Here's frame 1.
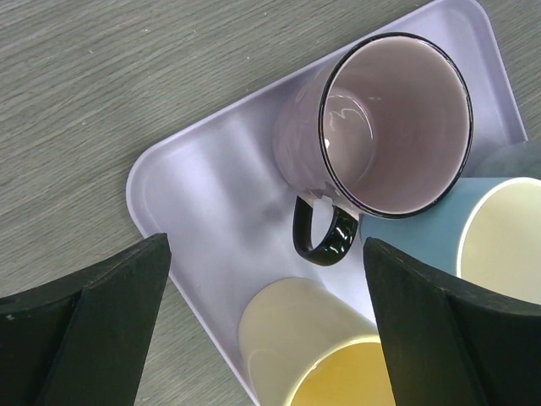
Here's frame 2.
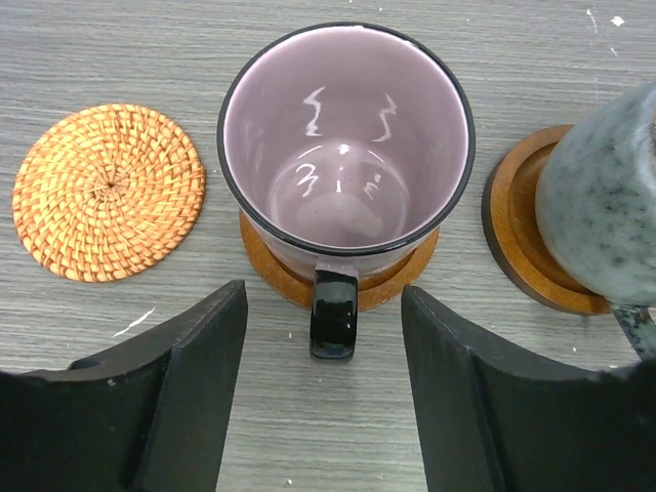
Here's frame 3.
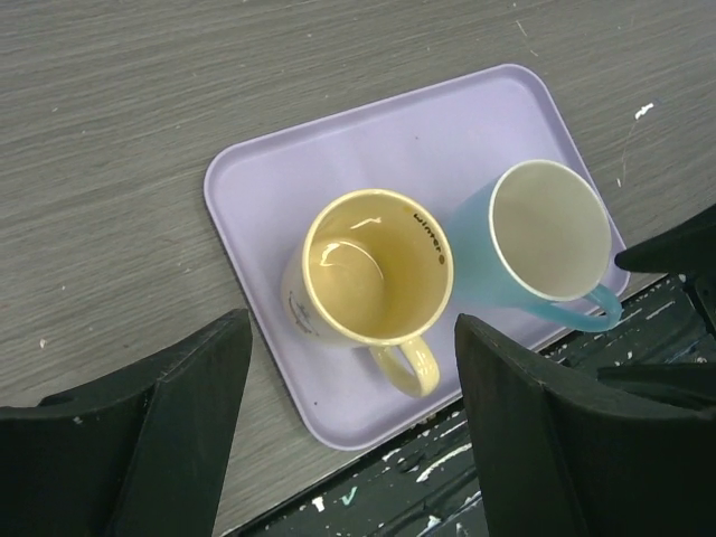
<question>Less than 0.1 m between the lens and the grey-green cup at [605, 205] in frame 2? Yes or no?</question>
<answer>No</answer>
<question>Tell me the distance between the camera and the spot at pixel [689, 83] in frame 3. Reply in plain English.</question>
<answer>The depth of the spot at pixel [689, 83] in frame 3 is 0.457 m.</answer>
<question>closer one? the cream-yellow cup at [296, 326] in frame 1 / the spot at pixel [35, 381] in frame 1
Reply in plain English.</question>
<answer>Of the cream-yellow cup at [296, 326] in frame 1 and the spot at pixel [35, 381] in frame 1, the one in front from the camera's view is the spot at pixel [35, 381] in frame 1.</answer>
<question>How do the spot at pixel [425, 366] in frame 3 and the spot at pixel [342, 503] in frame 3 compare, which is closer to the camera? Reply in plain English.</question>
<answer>Looking at the spot at pixel [425, 366] in frame 3 and the spot at pixel [342, 503] in frame 3, what sits nearer the lens is the spot at pixel [425, 366] in frame 3.</answer>
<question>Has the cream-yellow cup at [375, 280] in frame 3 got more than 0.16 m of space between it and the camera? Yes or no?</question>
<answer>Yes</answer>
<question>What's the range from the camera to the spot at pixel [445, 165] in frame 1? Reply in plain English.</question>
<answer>The depth of the spot at pixel [445, 165] in frame 1 is 0.176 m.</answer>
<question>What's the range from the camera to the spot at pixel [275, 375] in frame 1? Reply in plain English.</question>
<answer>Relative to the camera, the spot at pixel [275, 375] in frame 1 sits at a depth of 0.161 m.</answer>
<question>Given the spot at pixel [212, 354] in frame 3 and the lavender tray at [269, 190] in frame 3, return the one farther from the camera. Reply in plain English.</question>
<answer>Comparing the spot at pixel [212, 354] in frame 3 with the lavender tray at [269, 190] in frame 3, the object at greater depth is the lavender tray at [269, 190] in frame 3.</answer>
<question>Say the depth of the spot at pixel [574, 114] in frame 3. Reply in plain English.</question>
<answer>The spot at pixel [574, 114] in frame 3 has a depth from the camera of 0.404 m.</answer>
